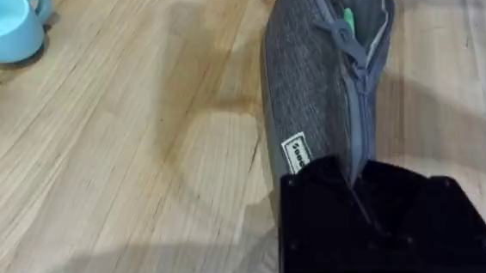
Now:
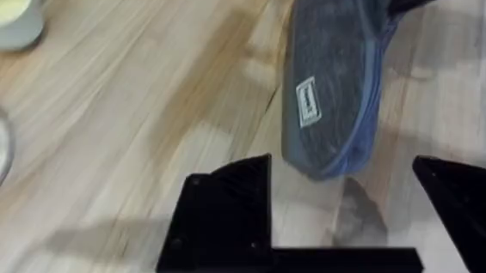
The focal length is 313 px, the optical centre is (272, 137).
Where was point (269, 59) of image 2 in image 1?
[245, 107]
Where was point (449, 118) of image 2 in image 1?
[457, 134]
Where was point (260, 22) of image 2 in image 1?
[228, 67]
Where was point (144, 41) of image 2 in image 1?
[99, 115]
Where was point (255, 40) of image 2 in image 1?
[227, 89]
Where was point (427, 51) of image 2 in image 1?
[416, 64]
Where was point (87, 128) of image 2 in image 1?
[42, 234]
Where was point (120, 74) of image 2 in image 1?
[76, 159]
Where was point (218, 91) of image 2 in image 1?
[192, 156]
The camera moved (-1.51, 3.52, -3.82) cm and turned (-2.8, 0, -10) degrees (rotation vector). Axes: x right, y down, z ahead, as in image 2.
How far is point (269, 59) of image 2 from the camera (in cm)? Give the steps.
Match in image 1: (245, 107)
Lens distortion: small
Corrected for the turn = (245, 107) rotated by (2.8, 0, 10) degrees = (252, 87)
Disparity in y = 87 - 59 = 28 px
Pixels from centre = 87 - 137 = -50 px
Depth = (focal length * move down - pixels from centre * move ahead) / disparity = (313 * 3.52 - (-50) * (-3.82)) / 28 = (1101.76 - 191) / 28 = 910.76 / 28 = 32.5 cm
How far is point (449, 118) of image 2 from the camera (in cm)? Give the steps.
Match in image 1: (457, 134)
Lens distortion: small
Corrected for the turn = (457, 134) rotated by (2.8, 0, 10) degrees = (456, 151)
Disparity in y = 151 - 118 = 33 px
Pixels from centre = 151 - 137 = 14 px
Depth = (focal length * move down - pixels from centre * move ahead) / disparity = (313 * 3.52 - 14 * (-3.82)) / 33 = (1101.76 - (-53.48)) / 33 = 1155.24 / 33 = 35.0 cm
